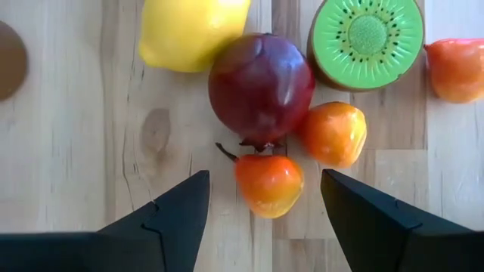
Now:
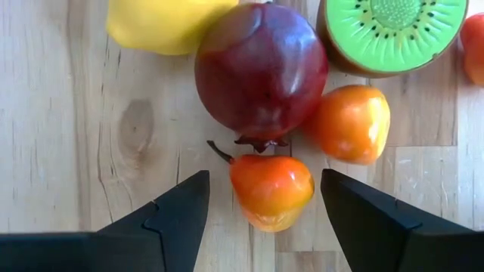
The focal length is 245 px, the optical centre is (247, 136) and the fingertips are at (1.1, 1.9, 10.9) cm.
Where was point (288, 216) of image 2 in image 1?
[283, 205]
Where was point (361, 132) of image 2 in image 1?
[342, 138]
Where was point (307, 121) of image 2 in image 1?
[298, 127]
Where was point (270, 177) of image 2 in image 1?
[268, 173]
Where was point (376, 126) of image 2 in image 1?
[354, 133]
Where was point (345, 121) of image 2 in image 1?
[329, 129]
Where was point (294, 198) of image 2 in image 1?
[288, 190]
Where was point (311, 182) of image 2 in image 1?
[302, 178]
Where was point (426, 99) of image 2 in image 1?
[401, 109]
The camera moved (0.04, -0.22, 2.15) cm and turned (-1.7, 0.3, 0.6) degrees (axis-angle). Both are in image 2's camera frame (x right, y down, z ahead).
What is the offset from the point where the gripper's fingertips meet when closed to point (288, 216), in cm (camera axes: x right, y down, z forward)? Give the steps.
Same point in image 1: (283, 205)
Lens distortion: small
Corrected for the turn = (283, 205) rotated by (1.7, -0.3, -0.6) degrees = (282, 197)
Disparity in y = 197 - 216 = -19 px
Pixels from centre = 197 - 136 = 61 px
Depth = (focal length * move down - pixels from centre * move ahead) / disparity = (245 * (-0.22) - 61 * 2.15) / (-19) = (-53.9 - 131.15) / (-19) = -185.05 / (-19) = 9.7 cm
Right of the camera = (x - centre x) * depth / focal length = (288 - 247) * 9.7 / 245 = 1.6 cm
Down from the camera = (y - centre y) * depth / focal length = (216 - 136) * 9.7 / 245 = 3.2 cm
Offset = (right, down, depth) - fingertips = (1.6, 3.2, 9.7) - (1.1, 1.9, 10.9) = (0.5, 1.3, -1.2) cm
Between the fingers? yes
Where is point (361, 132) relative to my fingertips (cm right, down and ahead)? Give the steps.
Same point in image 1: (342, 138)
Lens distortion: small
Corrected for the turn = (342, 138) rotated by (1.7, -0.3, -0.6) degrees = (341, 130)
Disparity in x = 341 - 361 = -20 px
Pixels from centre = 341 - 247 = 94 px
Depth = (focal length * move right - pixels from centre * move ahead) / disparity = (245 * 0.04 - 94 * 2.15) / (-20) = (9.8 - 202.1) / (-20) = -192.3 / (-20) = 9.6 cm
Right of the camera = (x - centre x) * depth / focal length = (361 - 247) * 9.6 / 245 = 4.5 cm
Down from the camera = (y - centre y) * depth / focal length = (132 - 136) * 9.6 / 245 = -0.2 cm
Offset = (right, down, depth) - fingertips = (4.5, -0.2, 9.6) - (1.1, 1.9, 10.9) = (3.4, -2.1, -1.3) cm
Between the fingers? no
